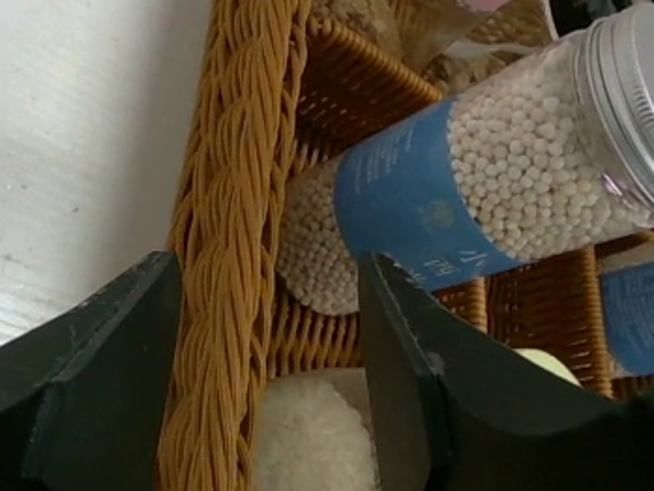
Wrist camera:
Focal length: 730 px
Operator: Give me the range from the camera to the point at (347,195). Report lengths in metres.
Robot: 0.246 metres
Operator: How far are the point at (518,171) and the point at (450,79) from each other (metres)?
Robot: 0.159 metres
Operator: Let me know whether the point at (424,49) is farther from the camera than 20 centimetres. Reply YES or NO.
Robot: YES
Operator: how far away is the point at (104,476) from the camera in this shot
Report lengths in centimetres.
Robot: 10.0 centimetres
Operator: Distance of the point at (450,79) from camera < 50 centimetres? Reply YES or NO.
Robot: YES
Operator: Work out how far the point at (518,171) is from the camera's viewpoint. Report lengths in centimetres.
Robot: 20.0 centimetres
